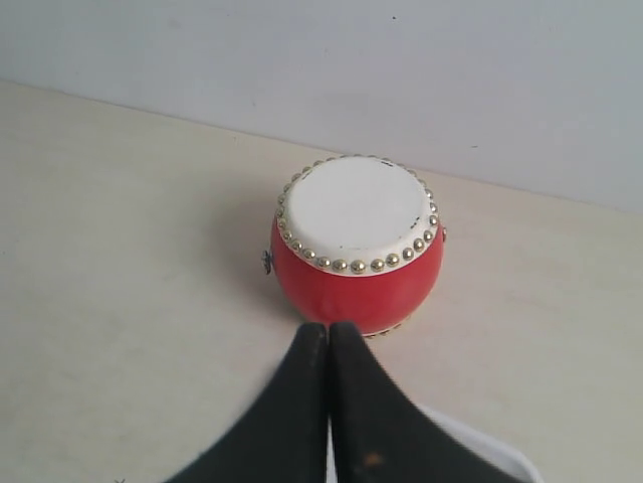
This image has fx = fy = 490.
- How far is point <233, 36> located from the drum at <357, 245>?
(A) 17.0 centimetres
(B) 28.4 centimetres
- (B) 28.4 centimetres
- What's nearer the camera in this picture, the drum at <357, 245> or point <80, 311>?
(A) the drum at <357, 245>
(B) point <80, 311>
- (A) the drum at <357, 245>
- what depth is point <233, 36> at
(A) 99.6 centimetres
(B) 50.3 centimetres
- (B) 50.3 centimetres
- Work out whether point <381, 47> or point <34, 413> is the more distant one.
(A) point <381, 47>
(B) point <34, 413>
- (A) point <381, 47>
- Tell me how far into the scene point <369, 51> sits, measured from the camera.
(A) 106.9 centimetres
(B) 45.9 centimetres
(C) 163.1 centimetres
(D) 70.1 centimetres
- (B) 45.9 centimetres
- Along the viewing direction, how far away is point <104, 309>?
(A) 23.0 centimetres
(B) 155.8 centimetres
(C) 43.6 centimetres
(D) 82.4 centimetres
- (C) 43.6 centimetres
